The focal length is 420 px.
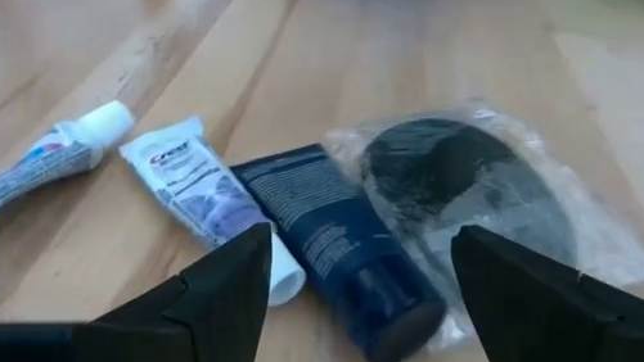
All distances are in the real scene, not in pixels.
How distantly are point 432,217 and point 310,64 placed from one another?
127mm

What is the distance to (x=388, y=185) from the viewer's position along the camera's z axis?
0.572ft

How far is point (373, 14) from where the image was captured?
30.1 cm

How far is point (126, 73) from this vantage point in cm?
23.0

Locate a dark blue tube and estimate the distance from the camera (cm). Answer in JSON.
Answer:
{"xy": [338, 249], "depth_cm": 12.9}

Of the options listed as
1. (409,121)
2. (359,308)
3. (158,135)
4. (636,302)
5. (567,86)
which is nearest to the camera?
(636,302)

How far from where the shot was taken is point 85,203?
0.542 feet

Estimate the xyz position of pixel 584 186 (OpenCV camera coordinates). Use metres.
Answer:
(0.118, 0.003, 0.189)

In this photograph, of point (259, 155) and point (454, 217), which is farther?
point (259, 155)

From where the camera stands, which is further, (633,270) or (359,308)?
(633,270)

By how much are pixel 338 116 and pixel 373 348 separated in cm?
12.6

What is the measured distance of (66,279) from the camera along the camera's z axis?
142 mm

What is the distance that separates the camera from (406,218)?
16.3 cm

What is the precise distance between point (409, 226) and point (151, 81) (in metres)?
0.158

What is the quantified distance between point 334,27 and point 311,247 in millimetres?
195

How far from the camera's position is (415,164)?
0.183m

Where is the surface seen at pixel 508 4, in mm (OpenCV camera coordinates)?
(148, -140, 329)

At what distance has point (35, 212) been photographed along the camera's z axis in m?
0.160
